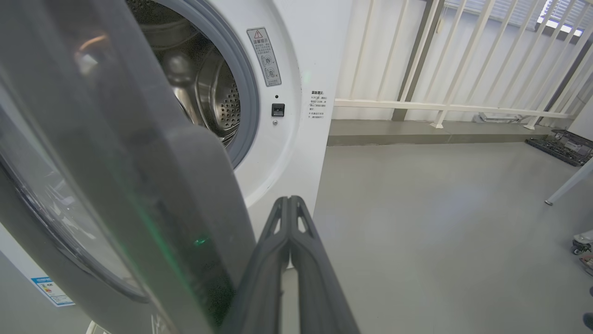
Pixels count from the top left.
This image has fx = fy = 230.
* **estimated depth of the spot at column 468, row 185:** 42.4 in
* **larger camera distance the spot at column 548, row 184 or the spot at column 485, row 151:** the spot at column 485, row 151
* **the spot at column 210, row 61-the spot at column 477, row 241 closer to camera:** the spot at column 210, row 61
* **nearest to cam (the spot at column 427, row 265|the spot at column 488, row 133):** the spot at column 427, row 265
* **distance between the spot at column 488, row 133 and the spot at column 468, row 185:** 27.7 in
